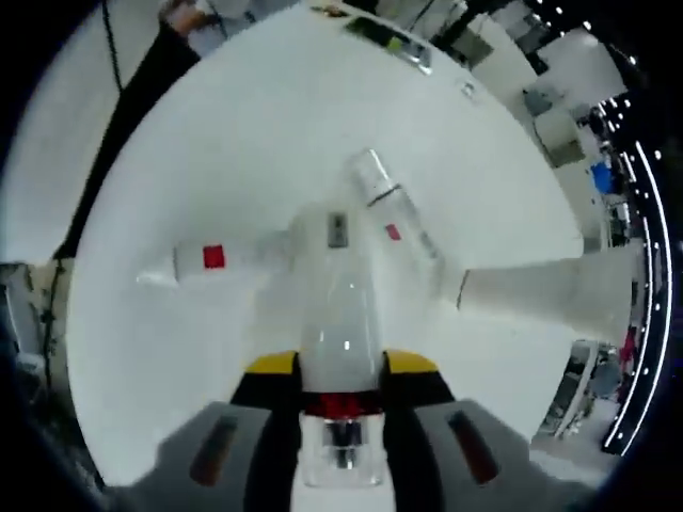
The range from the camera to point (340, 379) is 0.09 m.
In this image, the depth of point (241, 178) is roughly 0.16 m.
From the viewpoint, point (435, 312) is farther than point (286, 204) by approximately 0.04 m.
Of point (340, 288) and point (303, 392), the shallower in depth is point (303, 392).
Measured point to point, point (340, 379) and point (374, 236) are 0.13 m apart.
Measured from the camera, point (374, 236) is 0.19 m away.
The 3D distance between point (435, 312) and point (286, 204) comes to 0.17 m.
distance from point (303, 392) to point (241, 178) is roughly 0.16 m
